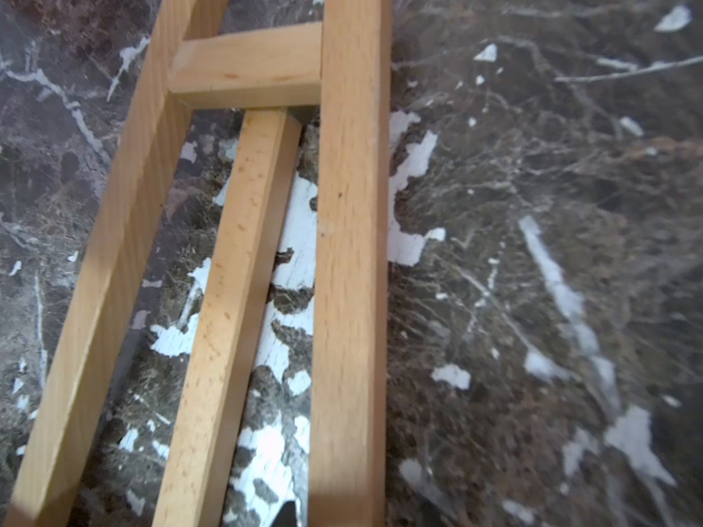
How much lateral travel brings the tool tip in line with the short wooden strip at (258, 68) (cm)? left 3 cm
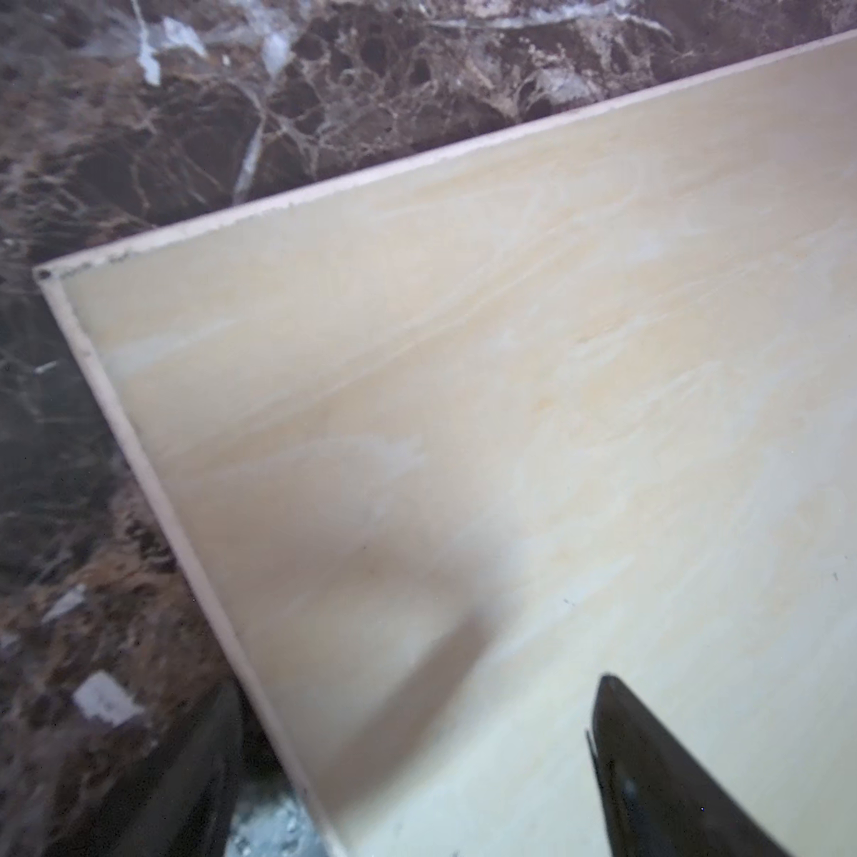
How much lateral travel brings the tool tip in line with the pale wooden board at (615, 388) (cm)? right 6 cm
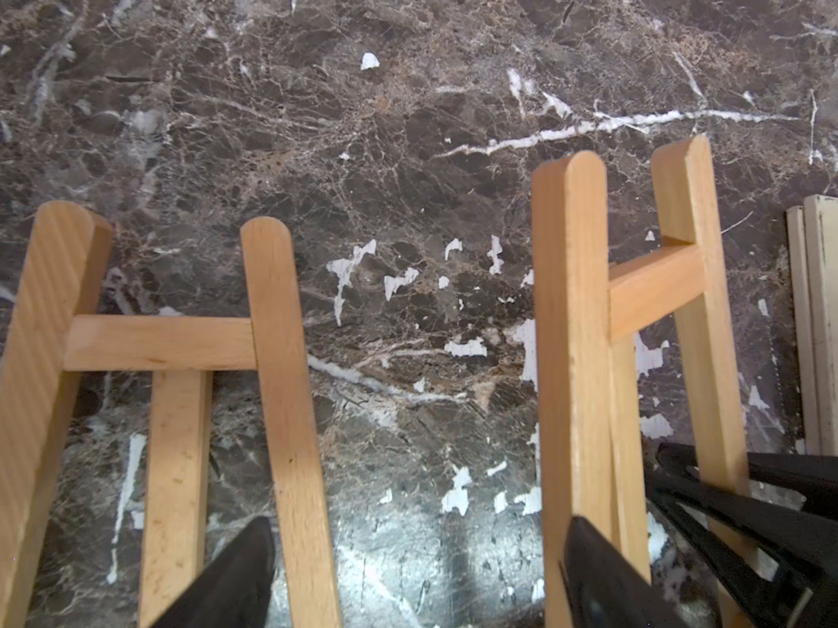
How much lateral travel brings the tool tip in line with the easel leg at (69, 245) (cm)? left 12 cm
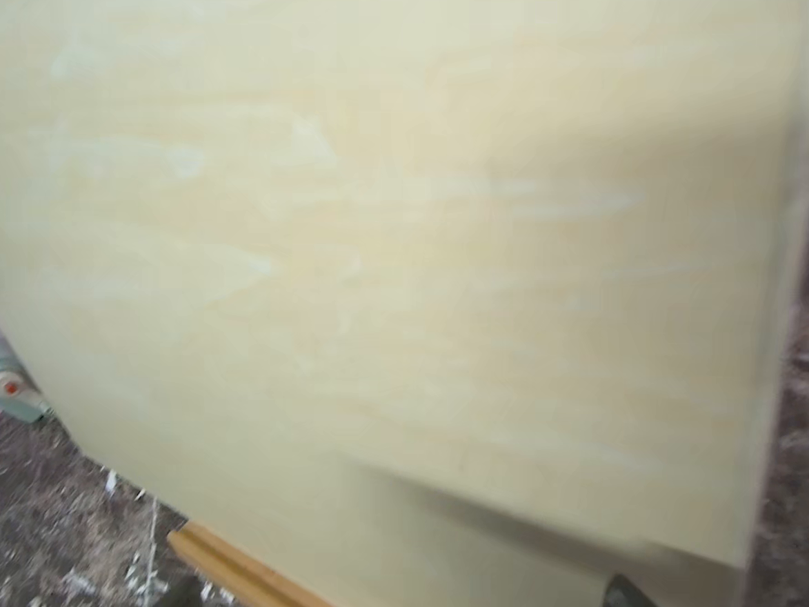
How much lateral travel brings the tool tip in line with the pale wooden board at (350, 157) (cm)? left 1 cm
